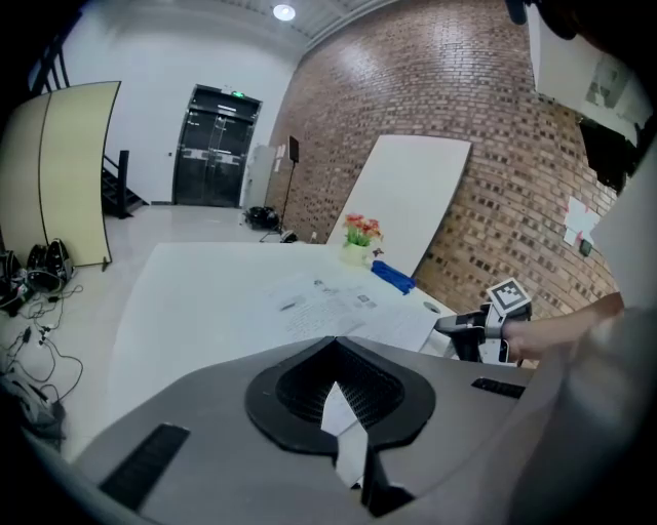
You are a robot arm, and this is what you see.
(1) Judge whether pixel 417,241 lies more than 0.4 meters away from the camera.
A. Yes
B. No
Solution: A
(2) Seen from the camera, which is farther off, pixel 277,328 or pixel 201,212?
A. pixel 201,212
B. pixel 277,328
Solution: A
(3) Of the two, pixel 283,155 and pixel 439,151, which one is farther back?
A. pixel 283,155
B. pixel 439,151
Solution: A
(4) Estimate depth: pixel 319,138.
A. 2.10 meters
B. 1.00 meters
C. 0.47 meters
Solution: A
(5) Estimate the camera's range to pixel 296,193.
A. 1.27 meters
B. 2.65 meters
C. 5.54 meters
D. 0.61 meters
Solution: B
